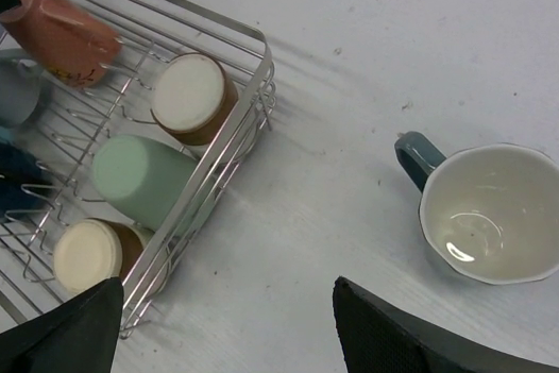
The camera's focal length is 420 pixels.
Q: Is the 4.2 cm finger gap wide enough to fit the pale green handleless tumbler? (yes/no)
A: no
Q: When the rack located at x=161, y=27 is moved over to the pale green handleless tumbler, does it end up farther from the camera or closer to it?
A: closer
